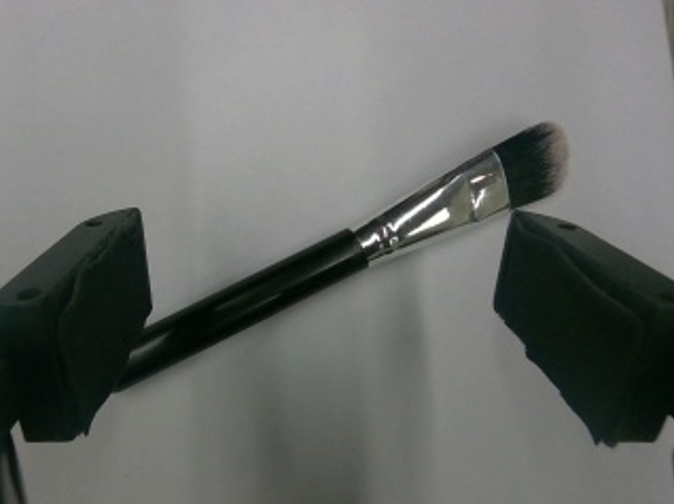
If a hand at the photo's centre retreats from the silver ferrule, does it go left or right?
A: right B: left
B: left

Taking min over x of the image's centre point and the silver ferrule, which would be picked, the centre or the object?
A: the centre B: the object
A: the centre

